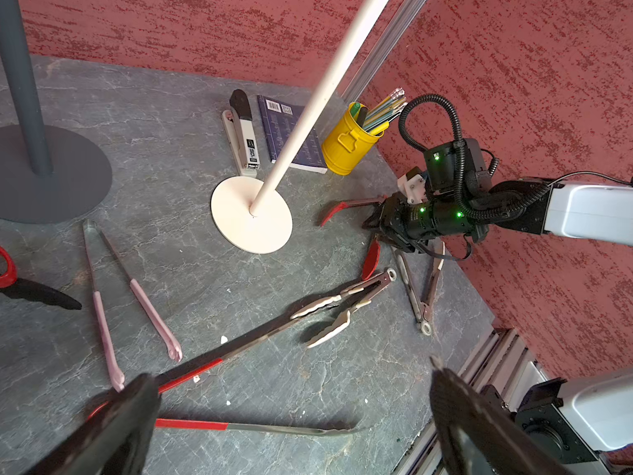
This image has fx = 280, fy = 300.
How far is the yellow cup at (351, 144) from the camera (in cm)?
56.7
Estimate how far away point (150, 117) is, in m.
0.459
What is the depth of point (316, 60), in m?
0.708
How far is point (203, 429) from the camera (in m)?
0.289
